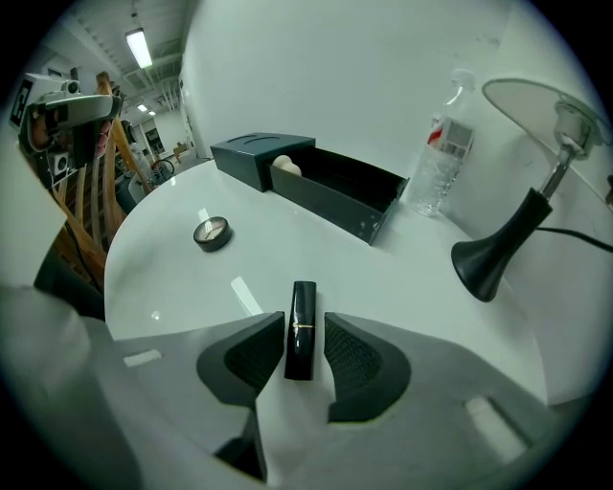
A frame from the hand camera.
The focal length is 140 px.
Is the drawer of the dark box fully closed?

No, it is open.

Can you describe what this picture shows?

A gripper is closing around a small black tube on a white table that also holds an open dark box, a small round item, a clear bottle and a lamp.

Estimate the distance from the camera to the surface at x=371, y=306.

4.8 inches

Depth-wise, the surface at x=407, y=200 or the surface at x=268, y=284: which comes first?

the surface at x=268, y=284

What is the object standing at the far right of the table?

It is a lamp with a black base and a pale shade.

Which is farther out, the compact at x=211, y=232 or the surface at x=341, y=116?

the surface at x=341, y=116

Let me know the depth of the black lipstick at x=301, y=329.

4.4 inches

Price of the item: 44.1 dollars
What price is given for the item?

The price given is 44.1 dollars.

